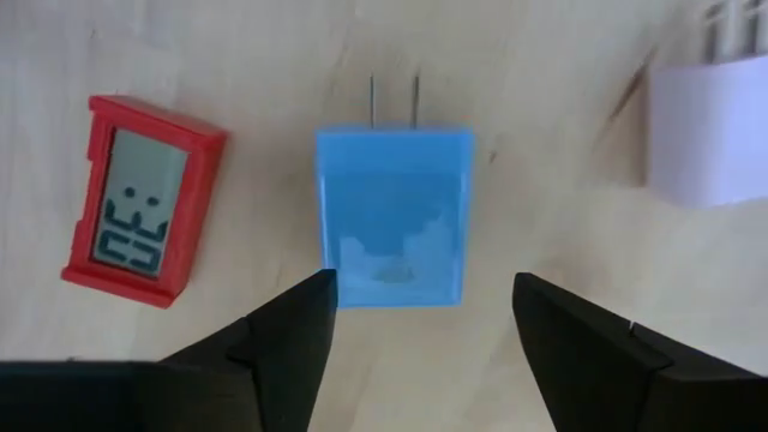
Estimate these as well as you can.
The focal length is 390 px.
Operator: Where is the light blue plug block @ [394, 216] left-right relative to the gripper fingers, and how far in cm?
Robot: 0.8 left
Operator: If you want to line up with the red block @ [142, 201], is it a left or a right move?
Robot: left
Operator: what correction lines the end effector up with the lilac block @ [711, 137]? horizontal and vertical
Answer in cm.
Robot: 8.7 right, 3.9 up
